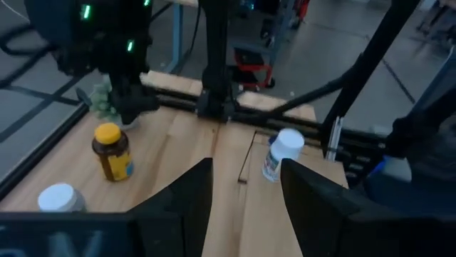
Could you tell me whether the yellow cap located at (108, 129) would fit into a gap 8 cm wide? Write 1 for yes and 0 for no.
1
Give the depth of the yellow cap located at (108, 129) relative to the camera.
roughly 47.2 cm
